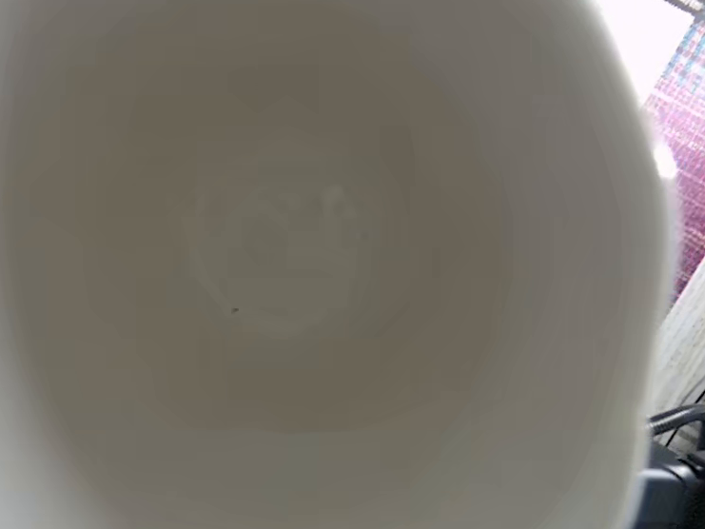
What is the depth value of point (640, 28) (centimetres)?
About 73.5 centimetres

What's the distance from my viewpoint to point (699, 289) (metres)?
About 0.775 metres

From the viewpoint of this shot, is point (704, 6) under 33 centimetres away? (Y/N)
N

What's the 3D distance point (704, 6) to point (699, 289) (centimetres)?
About 26.4 centimetres

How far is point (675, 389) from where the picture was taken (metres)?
About 0.784 metres

